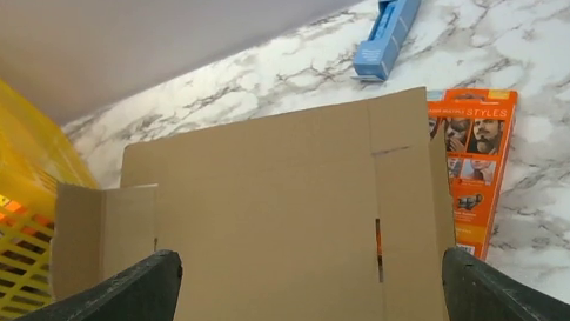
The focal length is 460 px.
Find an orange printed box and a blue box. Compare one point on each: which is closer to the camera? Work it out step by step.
Orange printed box: at (474, 119), depth ≈ 45.9 cm
Blue box: at (377, 53), depth ≈ 54.5 cm
Comparison: 45.9 < 54.5
Closer: orange printed box
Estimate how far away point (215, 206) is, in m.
0.50
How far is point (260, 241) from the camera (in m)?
0.48
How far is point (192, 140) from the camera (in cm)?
52.3
